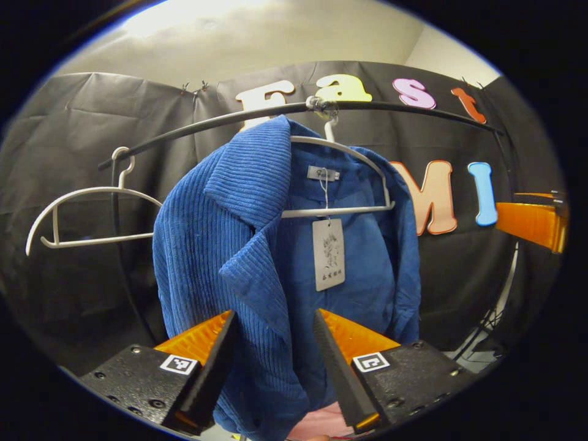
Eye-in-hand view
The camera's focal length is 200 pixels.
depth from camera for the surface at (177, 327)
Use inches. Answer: 3.8 inches.
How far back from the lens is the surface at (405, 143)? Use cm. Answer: 55.9 centimetres.
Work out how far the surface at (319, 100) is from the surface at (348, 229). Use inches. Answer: 7.8 inches.
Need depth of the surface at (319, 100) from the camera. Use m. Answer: 0.217 metres.
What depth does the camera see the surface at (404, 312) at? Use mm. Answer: 238 millimetres.
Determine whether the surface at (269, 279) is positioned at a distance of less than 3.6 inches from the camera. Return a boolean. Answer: False
